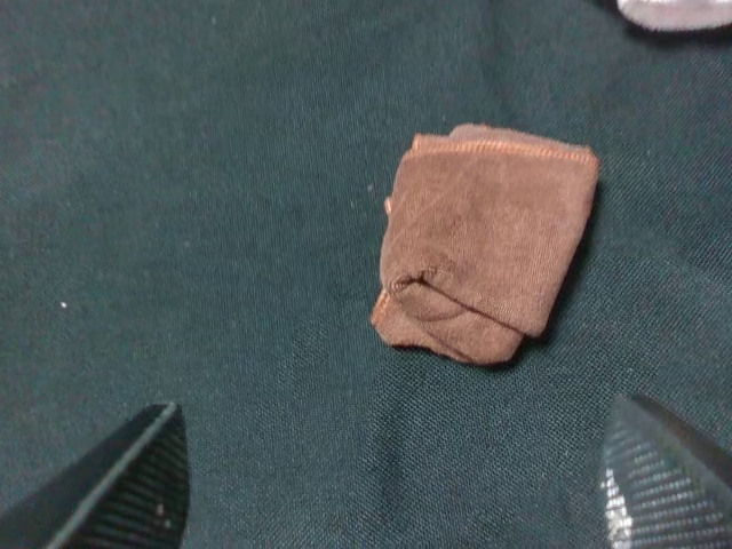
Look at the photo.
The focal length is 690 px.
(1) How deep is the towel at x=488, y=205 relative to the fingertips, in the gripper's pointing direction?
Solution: Roughly 8.1 in ahead of the tips.
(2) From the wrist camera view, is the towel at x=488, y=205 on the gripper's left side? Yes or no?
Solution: No
